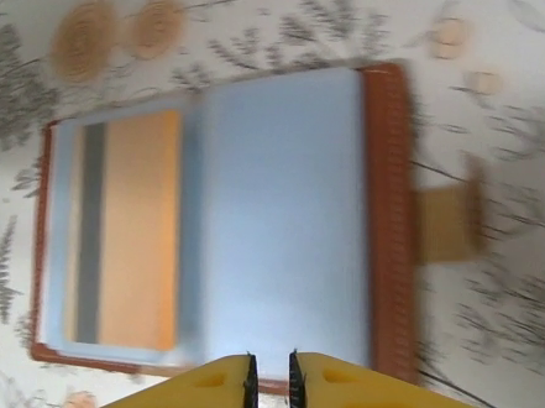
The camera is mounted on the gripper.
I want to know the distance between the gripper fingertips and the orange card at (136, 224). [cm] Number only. 10.1
